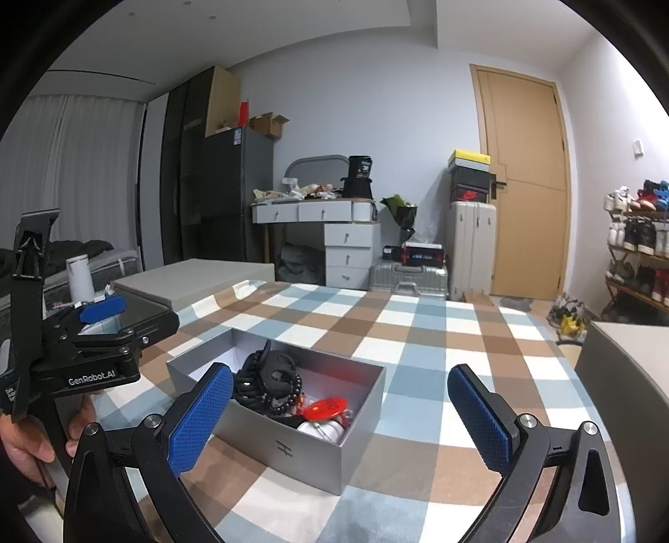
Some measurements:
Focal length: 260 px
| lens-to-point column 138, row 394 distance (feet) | 0.7 |
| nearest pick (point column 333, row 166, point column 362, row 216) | point column 362, row 216 |
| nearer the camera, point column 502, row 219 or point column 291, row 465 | point column 291, row 465 |
